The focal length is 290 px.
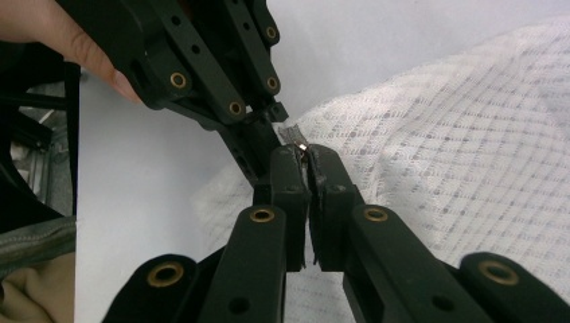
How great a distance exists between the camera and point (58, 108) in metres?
1.11

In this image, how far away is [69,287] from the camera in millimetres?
239

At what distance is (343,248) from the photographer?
79mm

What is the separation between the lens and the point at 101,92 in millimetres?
235

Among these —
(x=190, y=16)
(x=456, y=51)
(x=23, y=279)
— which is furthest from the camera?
(x=23, y=279)

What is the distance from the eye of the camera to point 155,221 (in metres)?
0.17

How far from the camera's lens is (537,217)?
121 millimetres

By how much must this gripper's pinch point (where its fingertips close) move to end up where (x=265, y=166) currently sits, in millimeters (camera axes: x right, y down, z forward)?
(-17, -7, 11)

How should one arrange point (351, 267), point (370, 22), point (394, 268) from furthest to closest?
point (370, 22) → point (351, 267) → point (394, 268)

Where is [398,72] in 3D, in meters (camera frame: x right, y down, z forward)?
(0.068, -0.053, 0.172)

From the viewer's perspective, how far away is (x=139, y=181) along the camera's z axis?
0.607 ft

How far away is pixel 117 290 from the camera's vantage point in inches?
6.15

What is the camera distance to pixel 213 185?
0.17 meters

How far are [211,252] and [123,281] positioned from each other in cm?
5.3

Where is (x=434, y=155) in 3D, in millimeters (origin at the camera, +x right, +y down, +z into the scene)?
(74, -3, 141)

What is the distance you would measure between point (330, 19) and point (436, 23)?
6.9 cm

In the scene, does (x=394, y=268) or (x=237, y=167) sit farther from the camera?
(x=237, y=167)

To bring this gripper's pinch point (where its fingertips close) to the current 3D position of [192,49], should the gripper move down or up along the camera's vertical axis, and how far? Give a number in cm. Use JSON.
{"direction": "up", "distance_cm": 4.8}

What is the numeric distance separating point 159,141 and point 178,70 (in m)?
0.11

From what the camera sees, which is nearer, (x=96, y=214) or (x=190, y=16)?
(x=190, y=16)

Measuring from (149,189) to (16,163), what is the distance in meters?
1.54

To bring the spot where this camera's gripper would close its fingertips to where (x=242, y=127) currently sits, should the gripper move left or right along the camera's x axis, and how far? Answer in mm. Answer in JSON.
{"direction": "left", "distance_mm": 26}

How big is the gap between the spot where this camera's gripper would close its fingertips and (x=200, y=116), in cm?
4.9

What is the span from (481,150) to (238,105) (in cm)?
11.6

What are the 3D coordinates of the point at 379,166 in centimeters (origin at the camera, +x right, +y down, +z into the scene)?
(4.7, 0.2, 14.3)

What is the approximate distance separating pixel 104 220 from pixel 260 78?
136 millimetres
